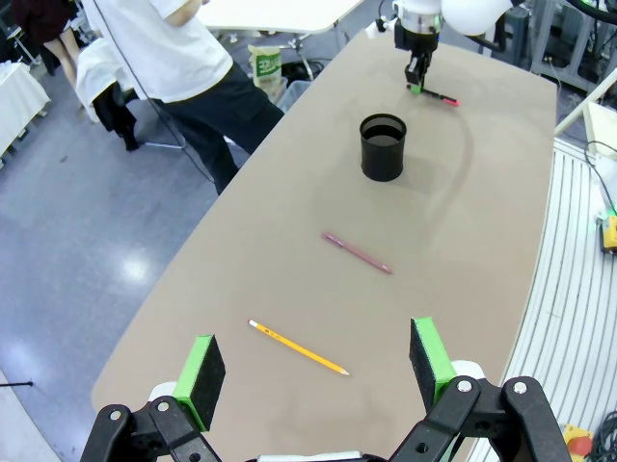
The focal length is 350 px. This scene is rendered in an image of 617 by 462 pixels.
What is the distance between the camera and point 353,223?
61.8cm

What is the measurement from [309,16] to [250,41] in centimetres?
201.9

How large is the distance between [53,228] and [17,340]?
855 mm

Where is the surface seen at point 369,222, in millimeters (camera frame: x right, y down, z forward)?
(104, -26, 614)

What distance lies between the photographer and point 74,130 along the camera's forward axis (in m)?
2.63

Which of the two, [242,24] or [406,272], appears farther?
[242,24]

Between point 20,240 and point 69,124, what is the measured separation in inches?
50.56

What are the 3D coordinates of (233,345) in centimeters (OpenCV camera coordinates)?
(-12.6, 17.5, 54.1)

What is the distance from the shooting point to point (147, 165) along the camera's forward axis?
218.2cm

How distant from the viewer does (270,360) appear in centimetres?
52.2

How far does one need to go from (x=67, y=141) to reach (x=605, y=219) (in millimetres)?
3625

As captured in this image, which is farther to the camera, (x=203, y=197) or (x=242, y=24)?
(x=203, y=197)

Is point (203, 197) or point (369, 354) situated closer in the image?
point (369, 354)

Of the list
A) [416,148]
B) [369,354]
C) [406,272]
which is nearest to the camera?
[369,354]

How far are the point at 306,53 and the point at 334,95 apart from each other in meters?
1.96

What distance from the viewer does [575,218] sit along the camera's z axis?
68.5 cm

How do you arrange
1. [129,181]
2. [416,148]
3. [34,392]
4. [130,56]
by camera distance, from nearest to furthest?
1. [416,148]
2. [130,56]
3. [34,392]
4. [129,181]

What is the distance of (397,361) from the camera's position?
49.3 centimetres

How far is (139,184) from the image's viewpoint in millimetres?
2102

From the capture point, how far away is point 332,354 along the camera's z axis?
1.684 feet

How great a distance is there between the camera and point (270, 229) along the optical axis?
0.64 m

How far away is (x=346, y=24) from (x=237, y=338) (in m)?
2.90

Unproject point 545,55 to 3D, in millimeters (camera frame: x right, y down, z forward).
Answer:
(1643, -1280, 1820)
